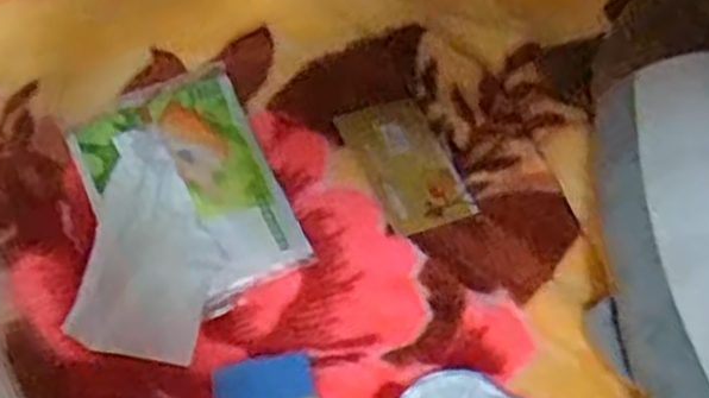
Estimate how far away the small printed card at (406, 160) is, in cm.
55.7
